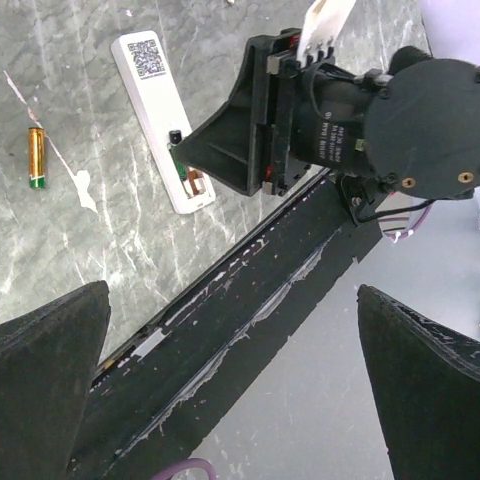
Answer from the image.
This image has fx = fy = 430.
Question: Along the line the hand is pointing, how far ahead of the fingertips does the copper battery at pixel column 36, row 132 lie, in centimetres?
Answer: Roughly 16.9 cm ahead of the tips.

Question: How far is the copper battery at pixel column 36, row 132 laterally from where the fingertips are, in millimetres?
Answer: Approximately 145 mm to the left.

